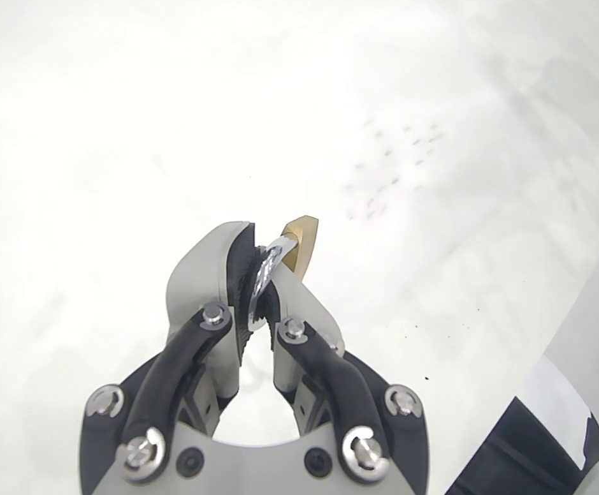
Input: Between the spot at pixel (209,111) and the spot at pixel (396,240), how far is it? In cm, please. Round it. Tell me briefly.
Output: Just about 18 centimetres.
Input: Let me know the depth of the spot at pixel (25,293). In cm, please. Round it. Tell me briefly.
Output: Roughly 18 centimetres.
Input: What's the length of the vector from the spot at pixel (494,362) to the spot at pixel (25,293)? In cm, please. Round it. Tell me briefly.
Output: Roughly 38 centimetres.
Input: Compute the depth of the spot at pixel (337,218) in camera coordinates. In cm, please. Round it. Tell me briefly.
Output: Depth: 25 centimetres.
